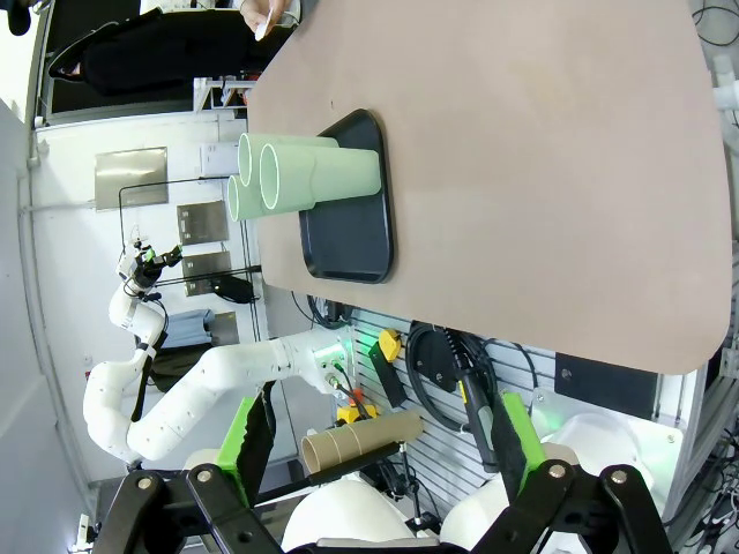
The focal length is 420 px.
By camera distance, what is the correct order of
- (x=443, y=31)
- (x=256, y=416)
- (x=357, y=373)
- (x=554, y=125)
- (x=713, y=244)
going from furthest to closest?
(x=357, y=373) > (x=443, y=31) > (x=554, y=125) > (x=713, y=244) > (x=256, y=416)

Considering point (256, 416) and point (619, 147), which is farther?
point (619, 147)

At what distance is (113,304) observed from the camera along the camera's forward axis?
108.1cm

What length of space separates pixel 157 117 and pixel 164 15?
2.323 m

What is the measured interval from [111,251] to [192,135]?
148.8cm

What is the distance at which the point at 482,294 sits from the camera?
0.449m

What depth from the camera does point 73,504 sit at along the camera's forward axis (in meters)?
3.091

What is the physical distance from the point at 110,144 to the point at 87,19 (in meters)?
1.492

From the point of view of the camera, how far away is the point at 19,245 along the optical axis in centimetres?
293.5

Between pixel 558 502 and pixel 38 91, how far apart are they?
203.64 inches

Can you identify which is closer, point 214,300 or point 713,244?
point 713,244

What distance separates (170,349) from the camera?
157.55 inches

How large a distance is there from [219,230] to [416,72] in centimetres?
413.7

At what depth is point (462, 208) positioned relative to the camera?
1.494 ft

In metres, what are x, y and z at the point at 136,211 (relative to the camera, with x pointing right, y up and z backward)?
(-2.414, 0.814, -3.812)

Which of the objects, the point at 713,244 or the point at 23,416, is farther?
the point at 23,416

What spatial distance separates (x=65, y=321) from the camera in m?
3.526

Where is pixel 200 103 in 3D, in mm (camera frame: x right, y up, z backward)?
(-1587, 1743, -3412)

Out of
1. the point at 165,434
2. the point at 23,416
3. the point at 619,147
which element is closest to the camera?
the point at 619,147

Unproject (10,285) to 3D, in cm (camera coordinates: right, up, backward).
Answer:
(-316.3, 4.5, -270.5)

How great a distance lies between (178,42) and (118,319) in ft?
5.581

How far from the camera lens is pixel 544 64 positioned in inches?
12.65

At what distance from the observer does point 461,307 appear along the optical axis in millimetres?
481
